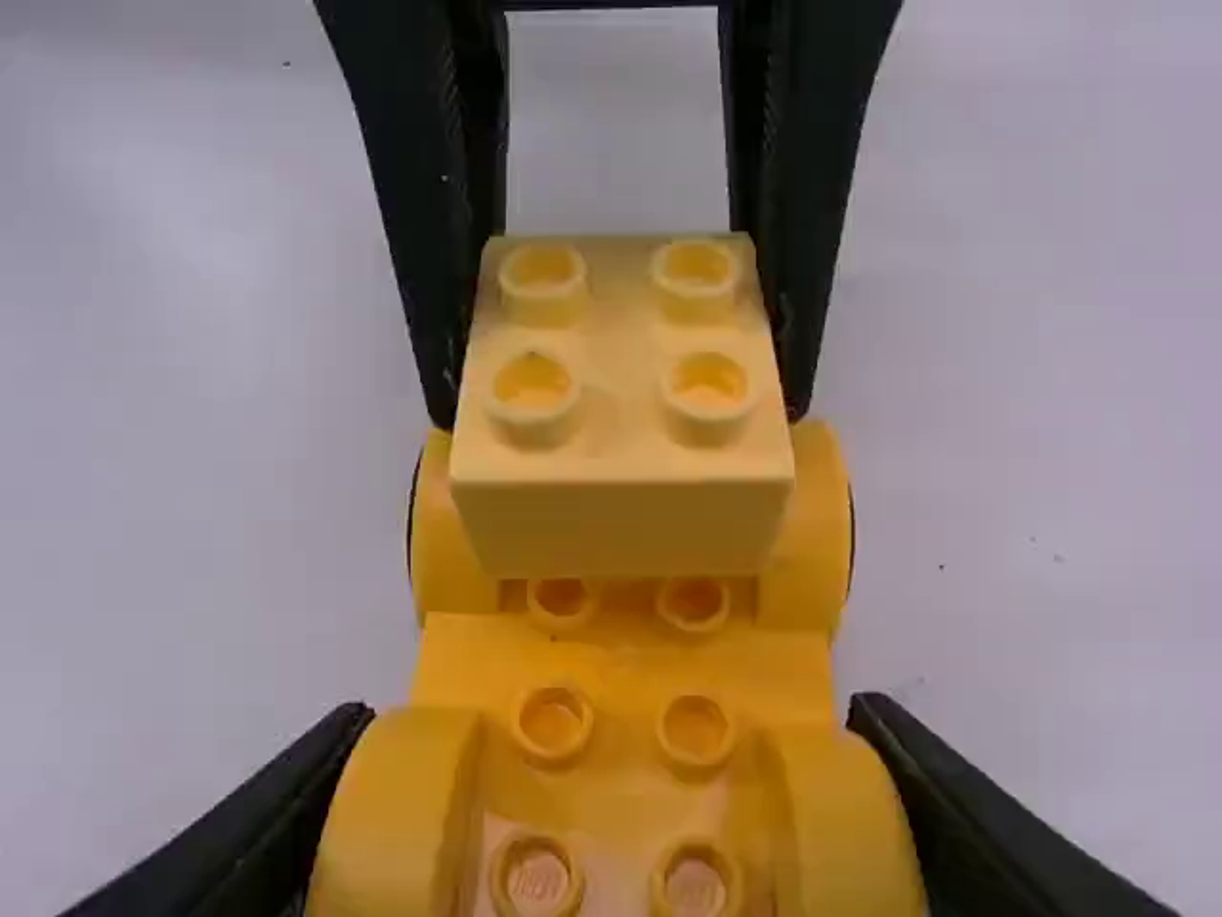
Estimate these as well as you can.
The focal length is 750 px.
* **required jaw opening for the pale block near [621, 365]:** 3.2 centimetres.
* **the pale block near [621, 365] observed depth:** 7.7 centimetres.
